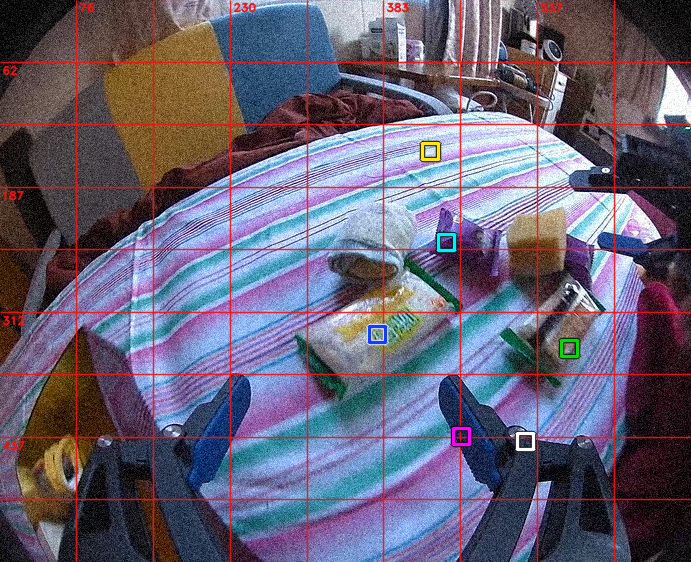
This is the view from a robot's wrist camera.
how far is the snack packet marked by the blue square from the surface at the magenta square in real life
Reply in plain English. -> The real-world distance between the surface at the magenta square and the snack packet marked by the blue square is approximately 9.2 centimeters.
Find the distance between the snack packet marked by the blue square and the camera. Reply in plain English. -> The snack packet marked by the blue square is at a depth of 16.7 centimeters.
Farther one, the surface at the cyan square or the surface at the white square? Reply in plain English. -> Ranking the surface at the cyan square and the surface at the white square by depth, the farther comes out as the surface at the cyan square.
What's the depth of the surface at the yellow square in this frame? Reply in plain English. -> The surface at the yellow square has a depth from the camera of 33.2 centimeters.
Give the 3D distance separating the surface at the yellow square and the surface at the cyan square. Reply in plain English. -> From the surface at the yellow square to the surface at the cyan square it is 21.7 centimeters.
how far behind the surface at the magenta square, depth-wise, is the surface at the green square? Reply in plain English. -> From the camera, the surface at the green square is more distant than the surface at the magenta square by 6.2 centimeters.
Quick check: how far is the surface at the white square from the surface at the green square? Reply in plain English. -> The actual distance between the surface at the white square and the surface at the green square is close to 14.3 centimeters.
